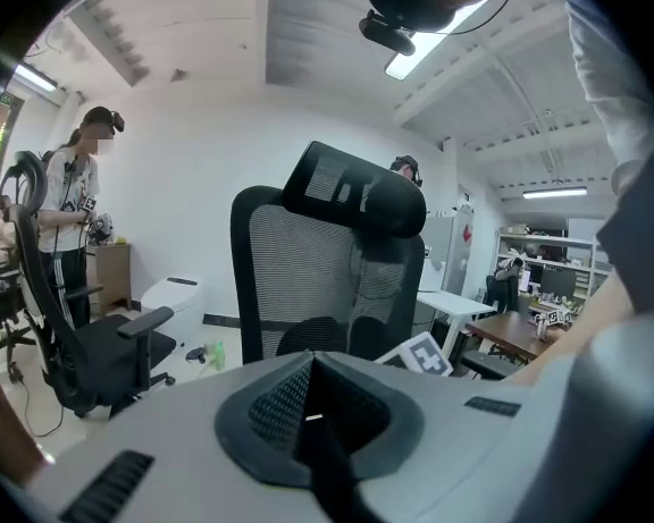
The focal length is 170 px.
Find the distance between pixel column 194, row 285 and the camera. About 193.3 cm.
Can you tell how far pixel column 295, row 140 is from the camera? Roughly 216.8 cm.
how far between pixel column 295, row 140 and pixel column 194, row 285 roughly 249.6 cm
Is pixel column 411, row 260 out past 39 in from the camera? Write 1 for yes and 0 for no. 0
